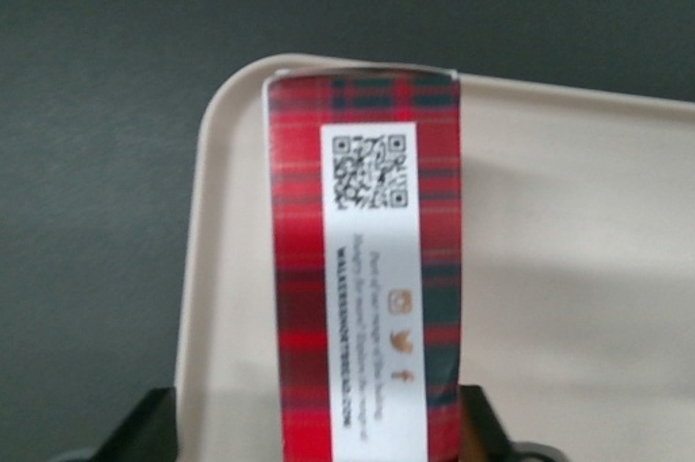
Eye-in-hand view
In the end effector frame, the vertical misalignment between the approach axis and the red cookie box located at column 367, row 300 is 4 centimeters up.
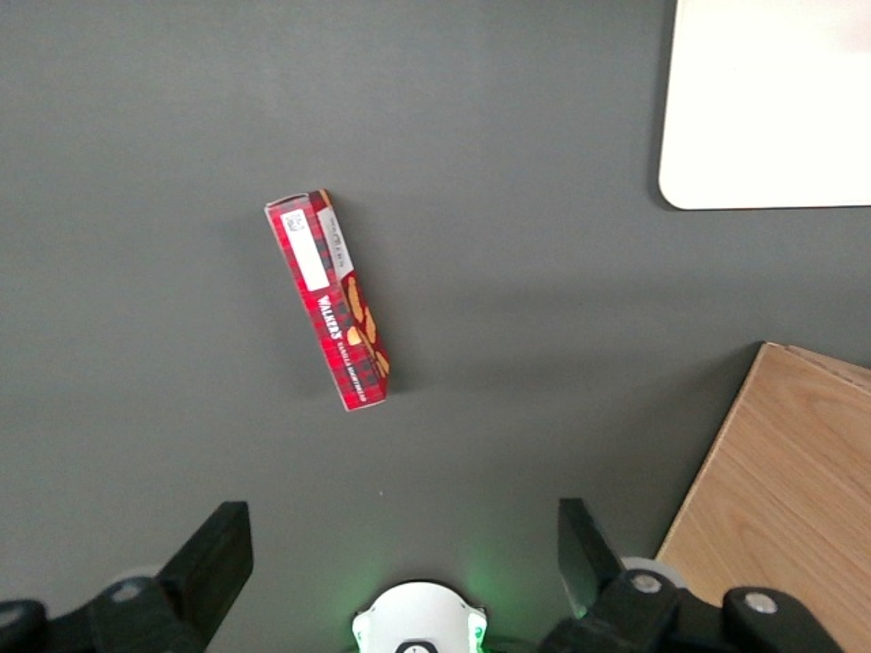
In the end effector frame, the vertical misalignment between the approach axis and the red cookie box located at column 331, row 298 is 3 centimeters up.
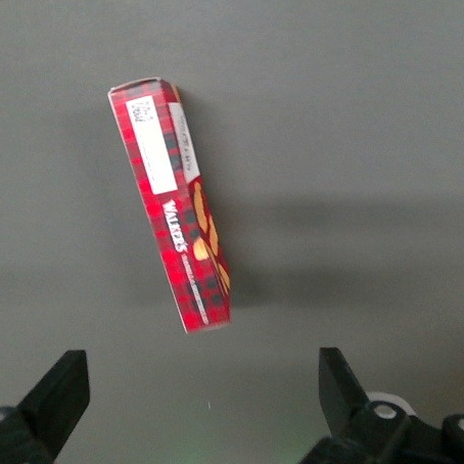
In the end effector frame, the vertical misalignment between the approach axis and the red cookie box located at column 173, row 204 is 4 centimeters up.
